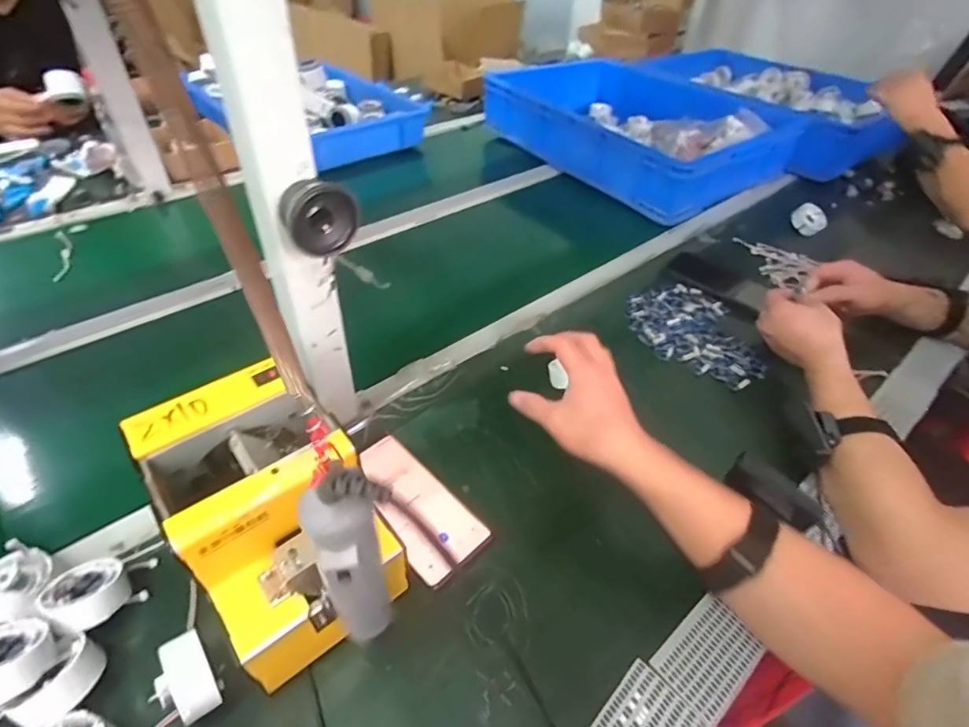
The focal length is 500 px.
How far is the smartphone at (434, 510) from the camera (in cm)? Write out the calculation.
Edge pixels: (362, 452), (467, 562)
Physical size parallel to the image plane ≈ 14.8 cm
Apparent size = √((467 − 362)² + (562 − 452)²) = 152 px
Distance from the camera = focal length × physical size ÷ apparent size = 500 × 14.8 ÷ 152 = 48.7 cm
